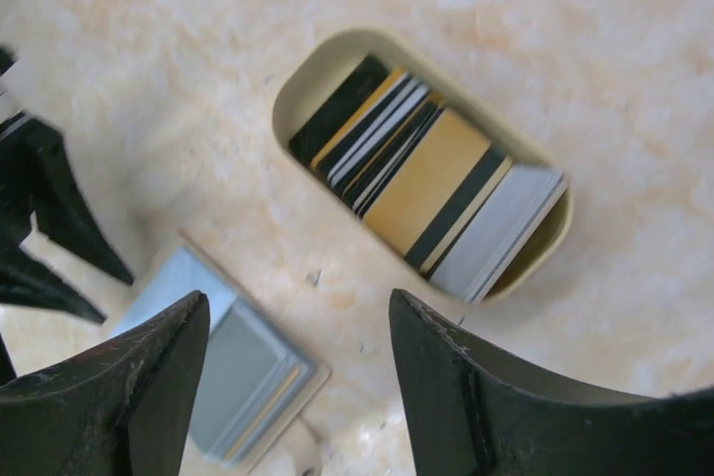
Taken left-right from the claw, the card holder at (343, 50) is located 2.6 cm to the right.
The gripper's remaining advance to be level with the card holder at (343, 50) is 20.1 cm.
